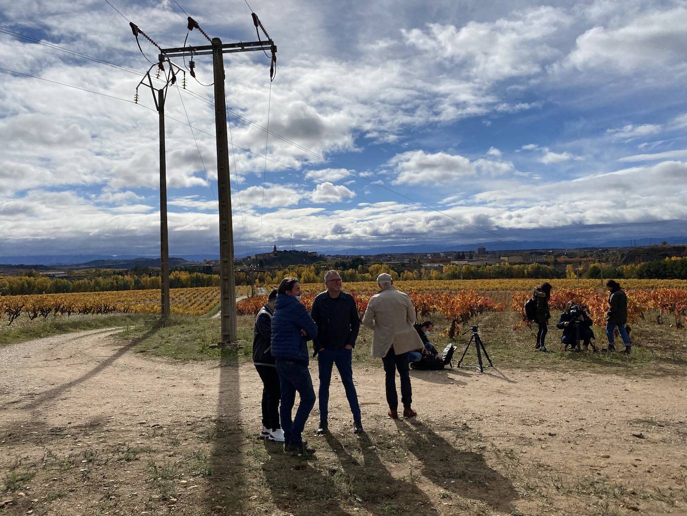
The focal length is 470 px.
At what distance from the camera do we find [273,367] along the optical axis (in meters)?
5.78

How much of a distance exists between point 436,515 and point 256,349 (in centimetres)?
279

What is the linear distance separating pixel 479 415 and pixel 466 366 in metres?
3.94

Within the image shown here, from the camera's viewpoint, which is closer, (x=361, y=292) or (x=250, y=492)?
(x=250, y=492)

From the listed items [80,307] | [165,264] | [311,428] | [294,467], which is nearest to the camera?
[294,467]

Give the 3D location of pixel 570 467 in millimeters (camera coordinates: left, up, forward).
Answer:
(-2419, -2230, 5004)

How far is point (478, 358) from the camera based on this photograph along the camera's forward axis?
10922 millimetres

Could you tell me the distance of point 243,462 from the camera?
520 cm

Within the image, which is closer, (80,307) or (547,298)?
(547,298)

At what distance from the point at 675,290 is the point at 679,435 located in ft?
66.7

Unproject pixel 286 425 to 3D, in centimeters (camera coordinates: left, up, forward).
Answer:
(67, -198, 555)

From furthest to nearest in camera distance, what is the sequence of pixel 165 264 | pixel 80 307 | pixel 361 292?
pixel 361 292 → pixel 80 307 → pixel 165 264

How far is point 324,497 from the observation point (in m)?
4.43

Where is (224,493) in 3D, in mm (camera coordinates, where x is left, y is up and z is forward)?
(1122, -2220, 4441)

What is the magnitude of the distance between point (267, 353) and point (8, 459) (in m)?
2.99

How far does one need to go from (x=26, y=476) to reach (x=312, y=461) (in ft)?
9.35

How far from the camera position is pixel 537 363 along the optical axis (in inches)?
438

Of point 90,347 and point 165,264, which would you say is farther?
point 165,264

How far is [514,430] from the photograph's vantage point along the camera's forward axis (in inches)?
247

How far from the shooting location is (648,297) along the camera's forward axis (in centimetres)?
2086

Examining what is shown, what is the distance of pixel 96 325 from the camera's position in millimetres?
23297

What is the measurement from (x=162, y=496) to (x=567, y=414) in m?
5.62

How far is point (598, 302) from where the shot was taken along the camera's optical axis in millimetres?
18625
